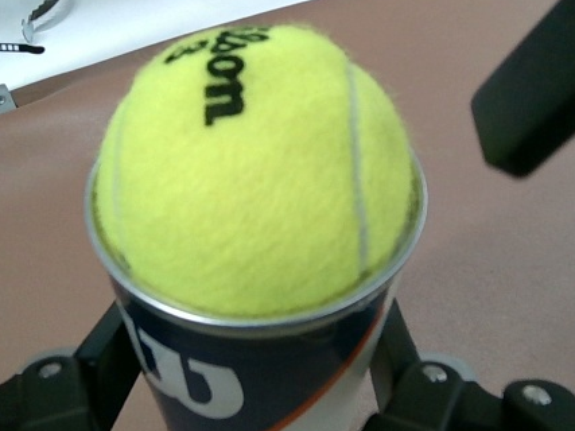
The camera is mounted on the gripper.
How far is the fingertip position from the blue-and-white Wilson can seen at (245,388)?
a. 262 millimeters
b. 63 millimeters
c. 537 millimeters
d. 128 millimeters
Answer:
b.
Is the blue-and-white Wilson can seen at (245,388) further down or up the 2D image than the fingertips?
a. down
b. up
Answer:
a.
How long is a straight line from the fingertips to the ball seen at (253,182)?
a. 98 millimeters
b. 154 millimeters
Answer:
a.
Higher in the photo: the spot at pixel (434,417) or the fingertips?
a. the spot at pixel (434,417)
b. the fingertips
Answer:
b.
